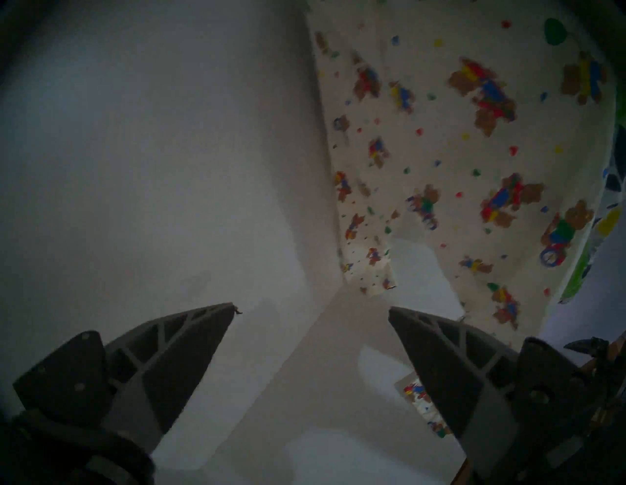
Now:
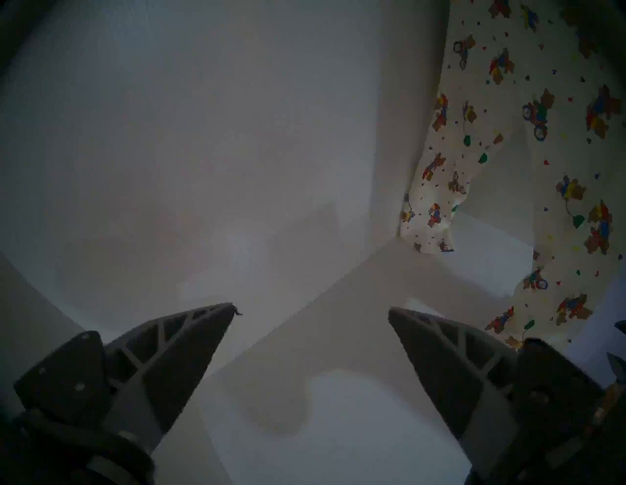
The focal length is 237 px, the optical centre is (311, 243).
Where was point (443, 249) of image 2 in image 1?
[387, 288]
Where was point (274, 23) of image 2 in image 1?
[142, 204]
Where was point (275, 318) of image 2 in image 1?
[250, 397]
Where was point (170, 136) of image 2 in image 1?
[100, 331]
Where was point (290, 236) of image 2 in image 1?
[236, 339]
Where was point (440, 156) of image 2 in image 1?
[358, 215]
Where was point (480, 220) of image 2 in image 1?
[418, 244]
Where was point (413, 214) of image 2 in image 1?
[351, 264]
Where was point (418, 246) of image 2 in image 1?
[364, 289]
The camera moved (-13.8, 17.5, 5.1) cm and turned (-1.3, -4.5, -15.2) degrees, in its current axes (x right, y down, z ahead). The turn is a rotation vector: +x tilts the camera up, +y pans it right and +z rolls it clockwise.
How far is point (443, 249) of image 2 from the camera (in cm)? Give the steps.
Match in image 1: (387, 288)
Lens distortion: small
With the camera's turn undone = (387, 288) rotated by (1.3, 4.5, 15.2) degrees = (393, 305)
Disparity in y = 305 − 249 = 56 px
Pixels from centre = 305 − 243 = 62 px
Depth = (focal length × move down − pixels from centre × move ahead) ÷ disparity = (237 × 17.5 − 62 × 5.1) ÷ 56 = (4147.5 − 316.2) ÷ 56 = 3831.3 ÷ 56 = 68.4 cm
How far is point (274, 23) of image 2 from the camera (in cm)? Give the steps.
Match in image 1: (142, 204)
Lens distortion: too large to triangulate
Estimated depth ≈ 26.9 cm
